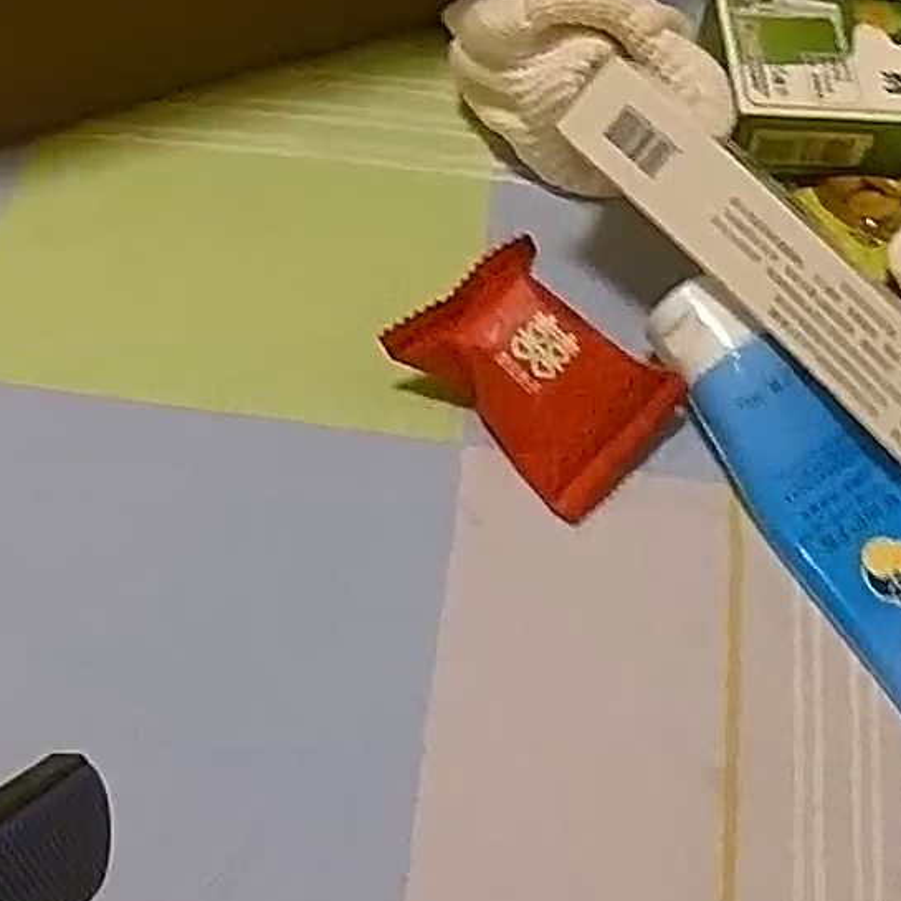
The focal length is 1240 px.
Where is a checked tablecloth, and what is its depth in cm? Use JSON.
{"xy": [214, 577], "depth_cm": 29.2}
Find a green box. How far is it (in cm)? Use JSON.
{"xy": [891, 81], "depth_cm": 35.5}
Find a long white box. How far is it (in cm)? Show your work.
Position in the image: (767, 247)
Opposite edges: (731, 295), (803, 220)
Size in the image = sqrt((803 - 731)^2 + (295 - 220)^2) = 104 px
Actual size: about 2.6 cm
Distance = focal length * actual size / size in the image = 1240 * 2.6 / 104 = 31.0 cm
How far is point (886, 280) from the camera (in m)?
0.332
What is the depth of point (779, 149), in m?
0.361
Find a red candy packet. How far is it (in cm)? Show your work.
Position in the image: (536, 379)
Opposite edges: (451, 288), (637, 467)
Size in the image = sqrt((637 - 451)^2 + (467 - 288)^2) = 258 px
Actual size: about 6.6 cm
Distance = focal length * actual size / size in the image = 1240 * 6.6 / 258 = 31.7 cm
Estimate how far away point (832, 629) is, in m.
0.300
